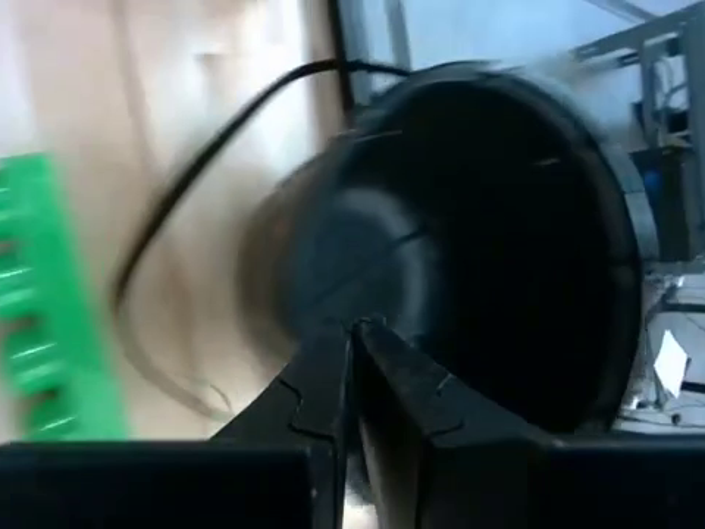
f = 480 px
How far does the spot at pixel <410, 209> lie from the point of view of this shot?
27.7 centimeters.
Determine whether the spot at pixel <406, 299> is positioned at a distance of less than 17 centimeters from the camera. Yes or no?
No.
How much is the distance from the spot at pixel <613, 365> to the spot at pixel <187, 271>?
21.2 centimeters.
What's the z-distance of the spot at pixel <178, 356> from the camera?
24.4 centimeters.
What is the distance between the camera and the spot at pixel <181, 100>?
24.8 centimeters.
